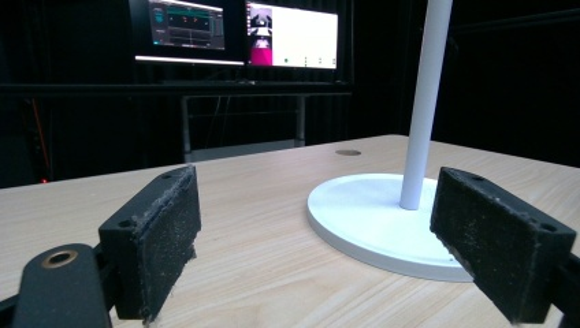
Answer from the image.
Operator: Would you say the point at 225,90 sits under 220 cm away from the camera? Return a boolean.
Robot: true
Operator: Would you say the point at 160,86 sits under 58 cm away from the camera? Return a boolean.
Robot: false
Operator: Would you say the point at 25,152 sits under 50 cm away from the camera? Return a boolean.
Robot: false
